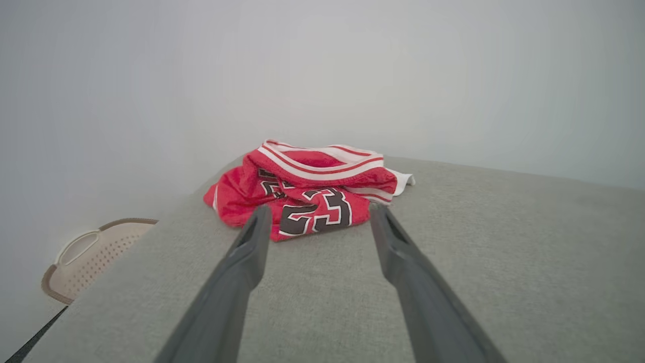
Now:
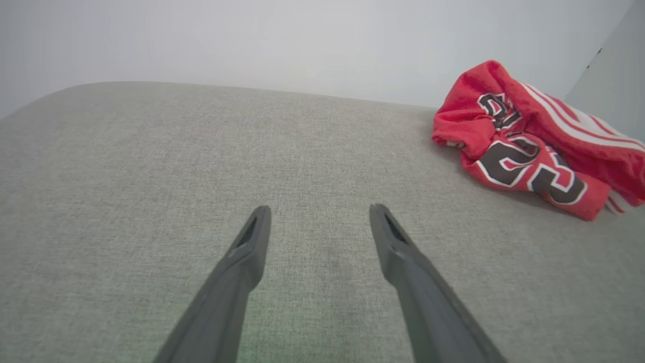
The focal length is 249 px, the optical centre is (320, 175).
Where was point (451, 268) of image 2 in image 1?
[577, 311]
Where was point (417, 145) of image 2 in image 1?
[538, 213]
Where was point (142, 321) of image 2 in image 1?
[370, 307]
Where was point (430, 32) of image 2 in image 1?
[537, 108]
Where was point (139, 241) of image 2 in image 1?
[353, 260]
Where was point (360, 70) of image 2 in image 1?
[467, 140]
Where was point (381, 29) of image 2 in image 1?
[489, 108]
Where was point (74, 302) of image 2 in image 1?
[327, 290]
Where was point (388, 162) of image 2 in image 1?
[514, 225]
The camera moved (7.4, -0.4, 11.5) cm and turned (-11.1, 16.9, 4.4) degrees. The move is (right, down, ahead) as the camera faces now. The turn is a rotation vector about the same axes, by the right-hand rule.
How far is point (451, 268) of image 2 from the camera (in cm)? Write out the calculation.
Same point in image 1: (577, 311)
Lens distortion: too large to triangulate
Depth ≈ 16.0 cm
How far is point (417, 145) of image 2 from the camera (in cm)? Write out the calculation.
Same point in image 1: (538, 213)
Lens distortion: too large to triangulate
Depth ≈ 26.7 cm
